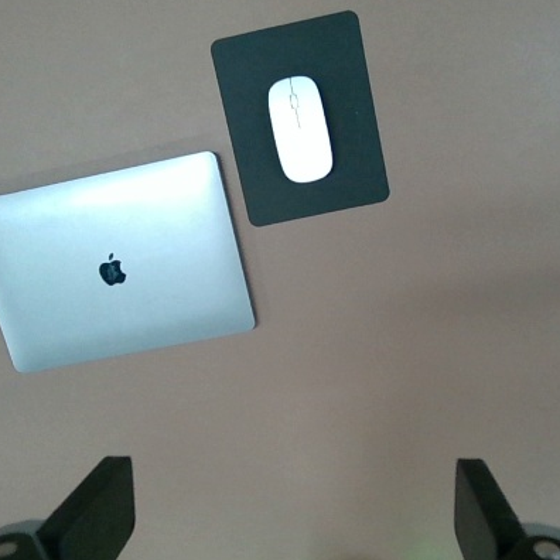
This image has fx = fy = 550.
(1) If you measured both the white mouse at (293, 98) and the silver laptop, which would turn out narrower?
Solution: The white mouse
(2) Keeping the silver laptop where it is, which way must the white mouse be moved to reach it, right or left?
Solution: Left
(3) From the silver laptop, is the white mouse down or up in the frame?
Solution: Up
